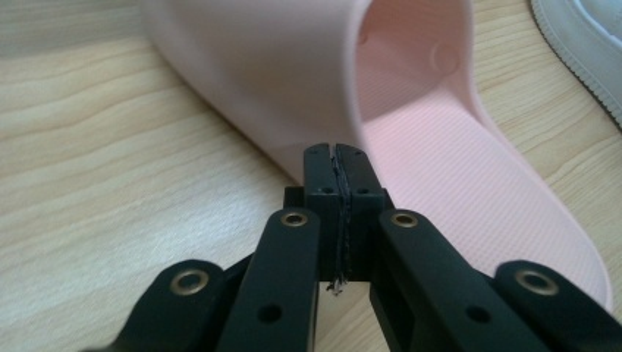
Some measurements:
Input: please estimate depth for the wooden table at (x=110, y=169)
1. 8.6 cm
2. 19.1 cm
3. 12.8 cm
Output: 3
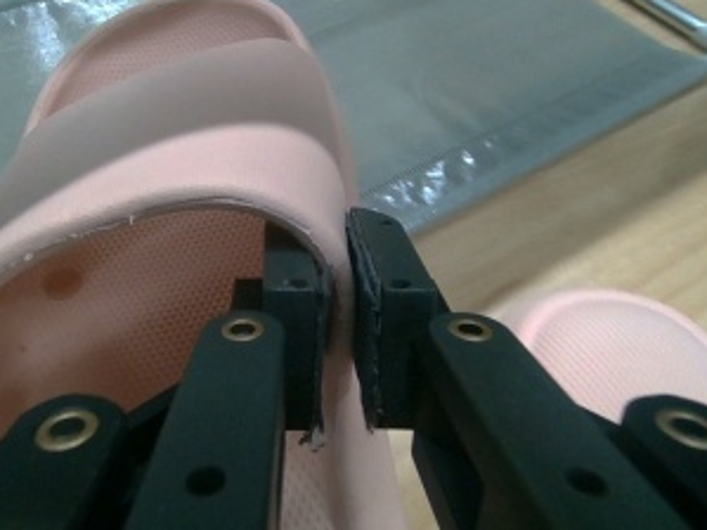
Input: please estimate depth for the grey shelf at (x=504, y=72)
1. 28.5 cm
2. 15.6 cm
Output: 1
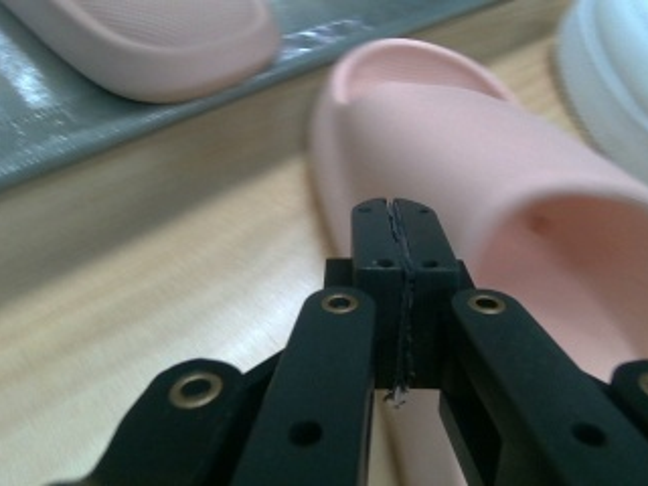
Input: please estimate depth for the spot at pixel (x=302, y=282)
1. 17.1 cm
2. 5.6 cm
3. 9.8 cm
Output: 1
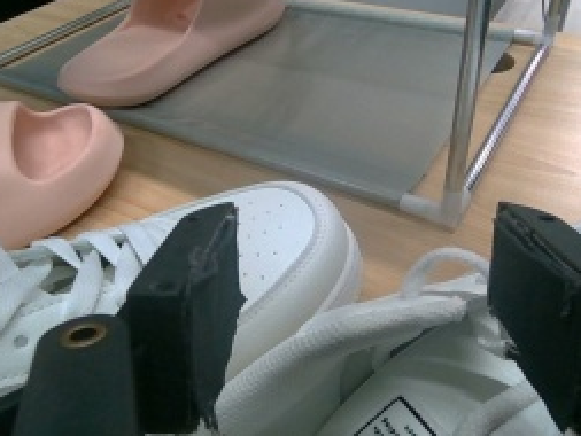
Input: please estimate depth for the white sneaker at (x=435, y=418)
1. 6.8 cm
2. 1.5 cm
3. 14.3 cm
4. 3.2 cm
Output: 3
